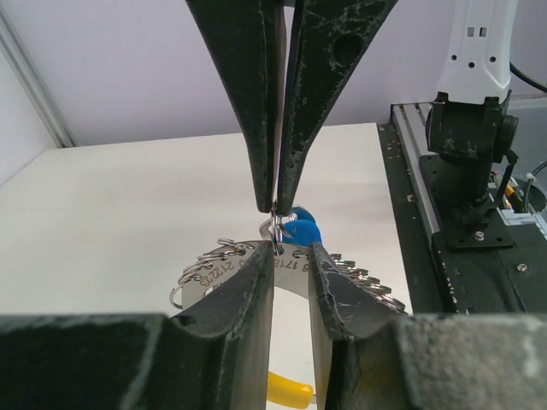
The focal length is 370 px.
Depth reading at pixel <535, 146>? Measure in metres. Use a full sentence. Seen from the camera, pixel <535, 146> lies at a depth of 0.538 m.
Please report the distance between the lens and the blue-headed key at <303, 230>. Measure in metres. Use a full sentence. From where the picture was taken, the blue-headed key at <303, 230> is about 0.159 m away.
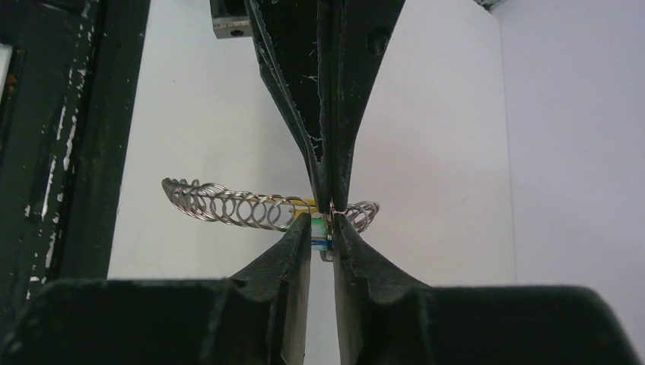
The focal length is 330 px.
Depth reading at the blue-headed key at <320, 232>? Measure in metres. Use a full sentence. Seen from the camera, the blue-headed key at <320, 232> lies at a depth of 0.153 m.
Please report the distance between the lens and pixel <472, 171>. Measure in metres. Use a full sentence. From where the picture was taken, pixel <472, 171> is about 0.619 m away.
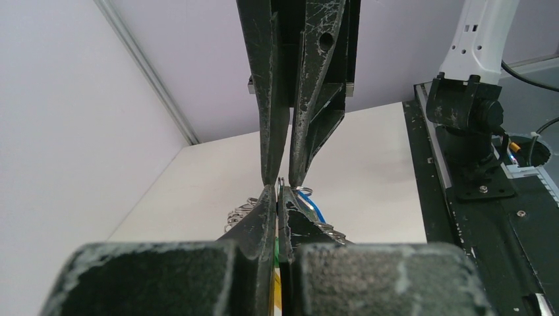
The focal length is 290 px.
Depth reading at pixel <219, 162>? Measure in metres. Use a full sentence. Seen from the camera, pixel <219, 162> lies at a depth of 0.790 m.
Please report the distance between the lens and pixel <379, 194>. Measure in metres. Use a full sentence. From where the picture was taken, pixel <379, 194> is about 0.488 m away.
